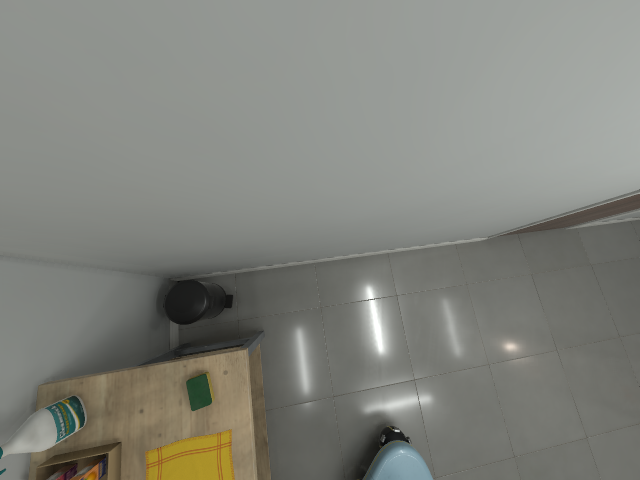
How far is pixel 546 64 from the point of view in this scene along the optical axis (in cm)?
30.5

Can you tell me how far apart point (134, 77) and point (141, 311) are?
1428 millimetres

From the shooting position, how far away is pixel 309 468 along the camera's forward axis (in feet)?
4.988

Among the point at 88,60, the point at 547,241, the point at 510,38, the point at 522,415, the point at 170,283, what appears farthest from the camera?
the point at 547,241

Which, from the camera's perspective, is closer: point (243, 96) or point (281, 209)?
point (243, 96)

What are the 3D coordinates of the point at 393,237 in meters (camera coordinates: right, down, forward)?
(0.421, -0.014, 1.347)

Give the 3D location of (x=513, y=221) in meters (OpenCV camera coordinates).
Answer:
(1.160, -0.111, 1.408)

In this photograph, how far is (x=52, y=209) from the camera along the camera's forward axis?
1.582ft

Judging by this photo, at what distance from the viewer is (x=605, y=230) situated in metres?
2.161

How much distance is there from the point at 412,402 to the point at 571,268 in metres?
1.811

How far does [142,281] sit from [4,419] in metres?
0.732

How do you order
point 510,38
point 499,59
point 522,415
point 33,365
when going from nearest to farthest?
point 510,38, point 499,59, point 33,365, point 522,415

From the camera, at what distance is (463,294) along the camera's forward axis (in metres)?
1.889

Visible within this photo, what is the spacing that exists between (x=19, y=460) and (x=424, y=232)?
174.7cm

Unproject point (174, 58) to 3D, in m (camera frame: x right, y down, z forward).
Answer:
(-0.144, -0.179, 0.232)

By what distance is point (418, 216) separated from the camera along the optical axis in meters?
0.967

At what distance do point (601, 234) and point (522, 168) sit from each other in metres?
2.535

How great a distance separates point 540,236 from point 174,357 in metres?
2.998

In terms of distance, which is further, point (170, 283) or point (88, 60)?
point (170, 283)

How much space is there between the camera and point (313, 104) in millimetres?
314

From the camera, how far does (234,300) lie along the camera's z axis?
171.3 cm

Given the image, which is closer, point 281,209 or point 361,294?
point 281,209

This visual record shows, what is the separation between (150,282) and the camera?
4.607ft
